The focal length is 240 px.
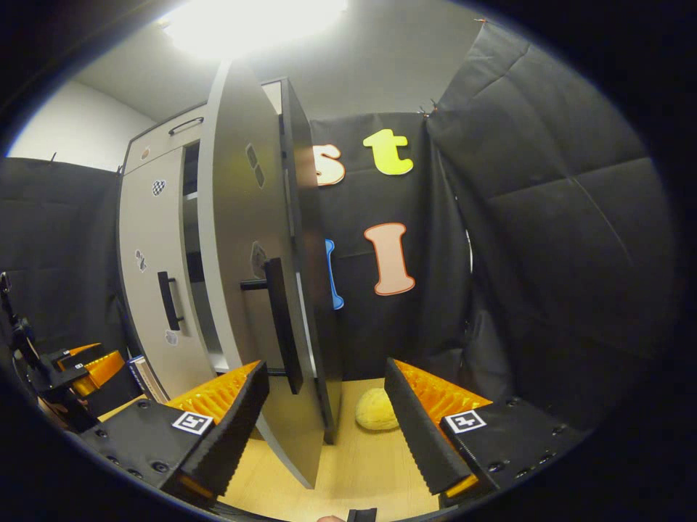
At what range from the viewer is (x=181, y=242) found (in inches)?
15.80

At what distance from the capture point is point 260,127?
27.3cm

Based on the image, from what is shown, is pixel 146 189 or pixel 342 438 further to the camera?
pixel 342 438

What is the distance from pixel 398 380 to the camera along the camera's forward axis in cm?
11.9

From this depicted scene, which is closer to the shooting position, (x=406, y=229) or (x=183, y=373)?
(x=183, y=373)

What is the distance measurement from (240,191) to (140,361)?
2.719 feet

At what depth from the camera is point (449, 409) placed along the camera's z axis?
0.081m

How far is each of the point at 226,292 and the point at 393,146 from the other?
106.7 centimetres

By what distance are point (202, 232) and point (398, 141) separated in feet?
3.527

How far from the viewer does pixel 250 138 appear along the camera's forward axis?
0.771 feet

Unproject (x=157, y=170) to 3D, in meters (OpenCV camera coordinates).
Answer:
(-0.463, -0.263, 0.391)

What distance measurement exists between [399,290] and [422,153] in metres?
0.711

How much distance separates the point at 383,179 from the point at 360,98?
628 millimetres

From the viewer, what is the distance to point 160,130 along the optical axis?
1.273 ft

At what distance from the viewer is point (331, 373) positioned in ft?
1.626

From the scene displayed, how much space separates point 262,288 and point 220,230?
0.210 ft

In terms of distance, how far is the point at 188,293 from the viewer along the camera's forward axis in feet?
1.335

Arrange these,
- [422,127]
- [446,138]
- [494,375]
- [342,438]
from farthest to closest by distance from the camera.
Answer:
[422,127] → [446,138] → [494,375] → [342,438]

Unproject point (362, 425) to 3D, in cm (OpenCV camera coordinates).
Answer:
(5.3, 51.1, 49.4)

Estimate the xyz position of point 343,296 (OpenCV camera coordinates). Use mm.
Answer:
(-18, 165, 936)

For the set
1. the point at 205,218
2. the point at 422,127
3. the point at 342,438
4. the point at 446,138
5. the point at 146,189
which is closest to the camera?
the point at 205,218

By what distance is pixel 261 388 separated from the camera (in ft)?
0.397

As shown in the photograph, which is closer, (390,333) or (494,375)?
(494,375)
